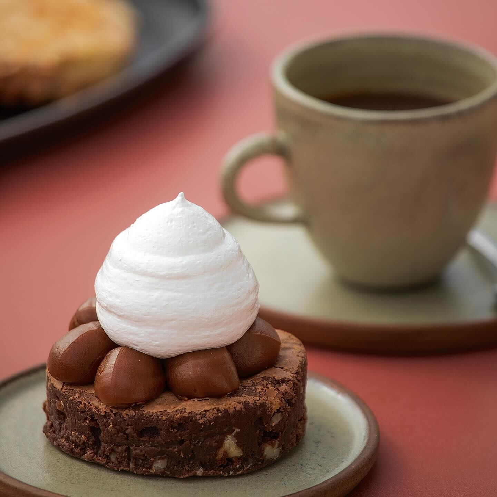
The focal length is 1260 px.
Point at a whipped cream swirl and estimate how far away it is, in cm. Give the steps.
Pixel: (175, 283)
Endpoints: (95, 290), (254, 278)
Size in pixels = sqrt((254 - 95)**2 + (290 - 278)**2) = 159 px
True size ~ 4.8 cm
Depth = focal length * true size / size in pixels = 1260 * 4.8 / 159 = 38.0 cm
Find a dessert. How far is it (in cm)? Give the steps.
Pixel: (176, 359)
Endpoints: (162, 204), (186, 476)
Size in pixels = sqrt((186 - 162)**2 + (476 - 204)**2) = 273 px
True size ~ 8.3 cm
Depth = focal length * true size / size in pixels = 1260 * 8.3 / 273 = 38.3 cm
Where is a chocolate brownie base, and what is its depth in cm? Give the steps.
Pixel: (186, 424)
Endpoints: (49, 438), (303, 412)
Size in pixels = sqrt((303 - 49)**2 + (438 - 412)**2) = 255 px
True size ~ 7.7 cm
Depth = focal length * true size / size in pixels = 1260 * 7.7 / 255 = 38.0 cm
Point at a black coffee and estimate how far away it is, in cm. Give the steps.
Pixel: (385, 101)
Endpoints: (320, 99), (450, 101)
Size in pixels = sqrt((450 - 320)**2 + (101 - 99)**2) = 130 px
True size ~ 5.4 cm
Depth = focal length * true size / size in pixels = 1260 * 5.4 / 130 = 52.3 cm
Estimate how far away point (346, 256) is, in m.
0.497
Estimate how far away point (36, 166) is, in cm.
63.7
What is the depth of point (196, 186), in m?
0.627
